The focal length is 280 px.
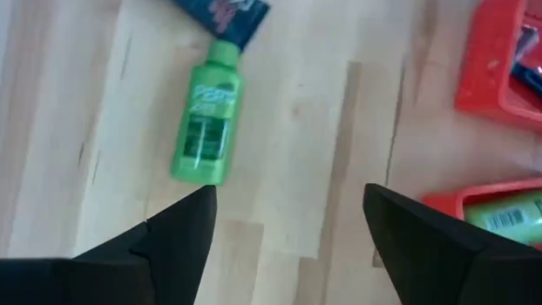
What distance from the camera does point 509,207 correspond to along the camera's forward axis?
20.0 centimetres

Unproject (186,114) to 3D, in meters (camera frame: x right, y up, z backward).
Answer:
(-0.056, 0.025, -0.187)

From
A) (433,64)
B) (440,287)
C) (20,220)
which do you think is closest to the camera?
(440,287)

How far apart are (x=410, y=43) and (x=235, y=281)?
0.229 metres

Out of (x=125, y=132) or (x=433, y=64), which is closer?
(x=125, y=132)

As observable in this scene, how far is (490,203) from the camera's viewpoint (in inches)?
8.03

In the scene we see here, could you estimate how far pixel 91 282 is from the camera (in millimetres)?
41

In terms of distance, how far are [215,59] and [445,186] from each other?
7.89 inches

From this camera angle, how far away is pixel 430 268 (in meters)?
0.071

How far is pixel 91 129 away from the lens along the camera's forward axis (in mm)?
202

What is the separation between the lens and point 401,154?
0.222 metres

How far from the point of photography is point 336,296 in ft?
0.704

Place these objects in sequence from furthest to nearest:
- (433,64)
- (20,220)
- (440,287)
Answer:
(433,64), (20,220), (440,287)

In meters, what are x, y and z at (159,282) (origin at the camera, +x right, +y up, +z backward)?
(-0.024, -0.029, -0.062)

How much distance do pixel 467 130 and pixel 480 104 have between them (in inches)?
1.67

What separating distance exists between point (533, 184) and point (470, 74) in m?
0.088

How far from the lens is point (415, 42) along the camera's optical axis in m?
0.226

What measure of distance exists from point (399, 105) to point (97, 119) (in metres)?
0.228

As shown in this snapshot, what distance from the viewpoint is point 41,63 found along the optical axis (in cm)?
20.0

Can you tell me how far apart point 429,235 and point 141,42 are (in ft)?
0.711

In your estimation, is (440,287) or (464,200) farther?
(464,200)

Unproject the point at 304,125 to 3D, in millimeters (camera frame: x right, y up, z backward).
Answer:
(25, 20, -216)
